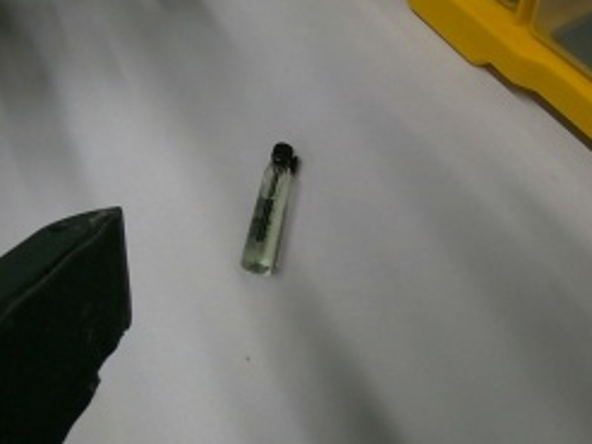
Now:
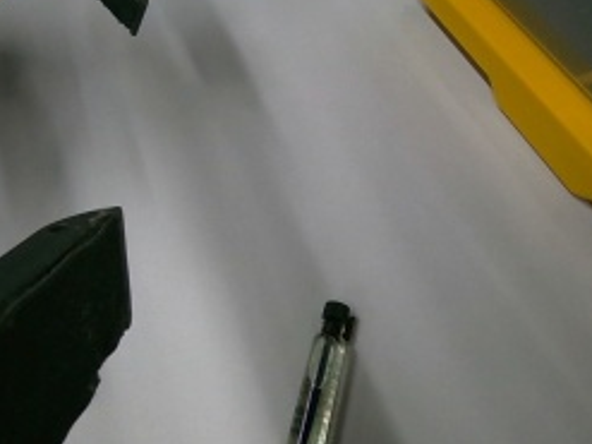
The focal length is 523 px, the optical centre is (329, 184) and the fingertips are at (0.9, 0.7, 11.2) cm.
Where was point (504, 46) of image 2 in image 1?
out of view
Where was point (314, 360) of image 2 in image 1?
[266, 184]
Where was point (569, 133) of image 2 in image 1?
[461, 9]
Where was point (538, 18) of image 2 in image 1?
out of view
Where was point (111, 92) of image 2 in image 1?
[88, 23]
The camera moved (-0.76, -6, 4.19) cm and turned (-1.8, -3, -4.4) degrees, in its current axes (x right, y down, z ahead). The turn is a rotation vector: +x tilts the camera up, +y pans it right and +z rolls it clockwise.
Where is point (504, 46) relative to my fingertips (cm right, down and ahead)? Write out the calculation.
Match in image 1: out of view, so can't triangulate
Depth by eye ≈ 19.7 cm
Right of the camera = (x − centre x) × depth / focal length = (504 − 329) × 19.7 / 523 = 6.6 cm
Down from the camera = (y − centre y) × depth / focal length = (46 − 184) × 19.7 / 523 = -5.2 cm
From the fingertips = (right, down, depth) − fingertips = (6.6, -5.2, 19.7) − (0.9, 0.7, 11.2) = (5.7, -5.9, 8.5) cm
Between the fingers? no
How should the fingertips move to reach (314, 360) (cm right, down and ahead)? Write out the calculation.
Match in image 1: (266, 184)
Lens distortion: small
With the camera's turn undone = (266, 184) rotated by (1.8, 3, 4.4) degrees = (294, 164)
Shift in y = 164 − 360 = -196 px
Pixels from centre = 164 − 184 = -20 px
Depth = (focal length × move down − pixels from centre × move ahead) / shift = (523 × (-6) − (-20) × 4.19) / (-196) = (-3138 − (-83.8)) / (-196) = -3054.2 / (-196) = 15.6 cm
Right of the camera = (x − centre x) × depth / focal length = (314 − 329) × 15.6 / 523 = -0.4 cm
Down from the camera = (y − centre y) × depth / focal length = (360 − 184) × 15.6 / 523 = 5.2 cm
From the fingertips = (right, down, depth) − fingertips = (-0.4, 5.2, 15.6) − (0.9, 0.7, 11.2) = (-1.3, 4.5, 4.4) cm
Between the fingers? no
